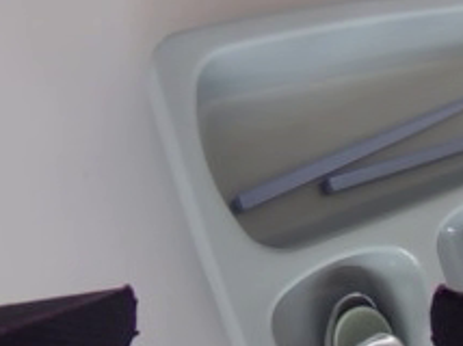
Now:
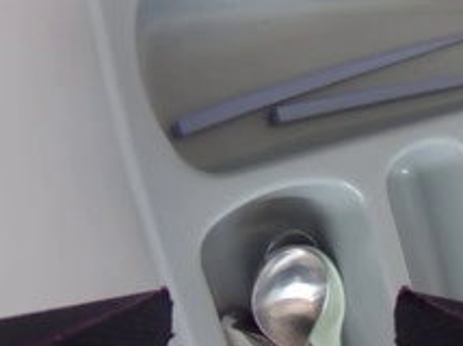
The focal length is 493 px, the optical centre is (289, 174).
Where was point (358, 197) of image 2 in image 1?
[411, 261]
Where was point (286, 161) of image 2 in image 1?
[345, 232]
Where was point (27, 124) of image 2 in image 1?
[92, 205]
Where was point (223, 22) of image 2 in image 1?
[273, 98]
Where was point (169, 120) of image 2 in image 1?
[230, 196]
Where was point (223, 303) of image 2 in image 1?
out of view
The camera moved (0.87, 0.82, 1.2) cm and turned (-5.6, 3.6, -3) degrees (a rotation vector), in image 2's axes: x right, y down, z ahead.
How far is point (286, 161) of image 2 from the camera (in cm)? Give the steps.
Match in image 1: (345, 232)
Lens distortion: small
Corrected for the turn = (345, 232) rotated by (5.6, -3.6, 3) degrees = (312, 185)
Shift in x = 312 − 286 = 26 px
Pixels from centre = 312 − 289 = 23 px
Depth = (focal length × move right − pixels from centre × move ahead) ÷ shift = (493 × 0.87 − 23 × 1.2) ÷ 26 = (428.91 − 27.6) ÷ 26 = 401.31 ÷ 26 = 15.4 cm
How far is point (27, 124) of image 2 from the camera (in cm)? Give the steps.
Match in image 1: (92, 205)
Lens distortion: too large to triangulate
Estimated depth ≈ 15.3 cm
